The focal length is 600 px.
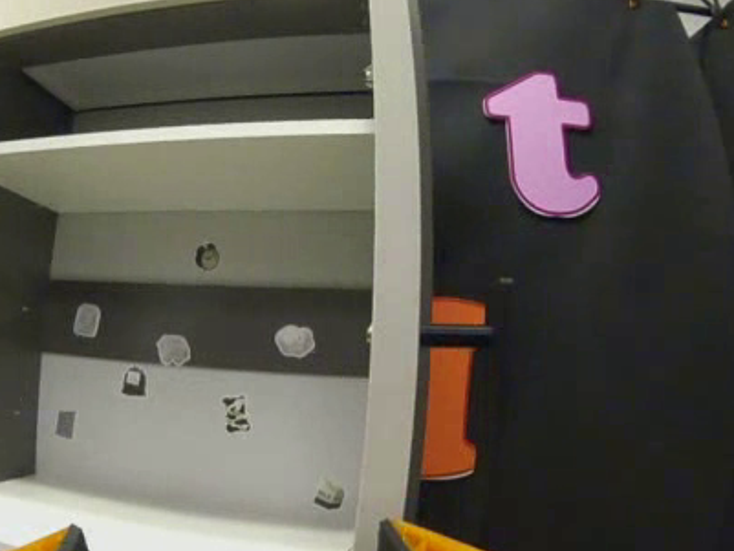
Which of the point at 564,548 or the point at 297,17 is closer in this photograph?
the point at 297,17

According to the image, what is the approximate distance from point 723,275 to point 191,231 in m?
0.89

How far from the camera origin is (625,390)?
87.9 centimetres

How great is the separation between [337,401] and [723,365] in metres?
0.66

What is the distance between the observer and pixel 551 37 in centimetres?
103.0

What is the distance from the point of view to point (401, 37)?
20.2cm

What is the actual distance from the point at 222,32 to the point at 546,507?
2.917 ft

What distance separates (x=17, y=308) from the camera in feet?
2.24

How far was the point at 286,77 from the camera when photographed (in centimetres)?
73.5

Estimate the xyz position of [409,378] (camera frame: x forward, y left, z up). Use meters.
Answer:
(0.180, -0.014, -0.036)

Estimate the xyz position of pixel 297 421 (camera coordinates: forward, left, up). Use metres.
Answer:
(0.745, 0.085, -0.218)

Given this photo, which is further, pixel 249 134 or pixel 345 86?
pixel 345 86

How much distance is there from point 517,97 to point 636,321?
481 mm

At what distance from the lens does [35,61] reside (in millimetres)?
604

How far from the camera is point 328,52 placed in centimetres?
65.3

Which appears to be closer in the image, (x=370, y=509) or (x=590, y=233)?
(x=370, y=509)

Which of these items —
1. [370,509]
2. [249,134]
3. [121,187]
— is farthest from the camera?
[121,187]

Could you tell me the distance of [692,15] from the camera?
1.06m

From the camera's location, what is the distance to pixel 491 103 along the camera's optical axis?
100.0 cm

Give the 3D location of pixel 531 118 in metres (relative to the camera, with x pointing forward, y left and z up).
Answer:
(0.991, -0.306, 0.310)

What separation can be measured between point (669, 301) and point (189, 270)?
77.3 centimetres

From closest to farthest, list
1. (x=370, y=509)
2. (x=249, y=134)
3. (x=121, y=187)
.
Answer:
(x=370, y=509) → (x=249, y=134) → (x=121, y=187)

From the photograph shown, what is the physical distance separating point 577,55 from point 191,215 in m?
0.80
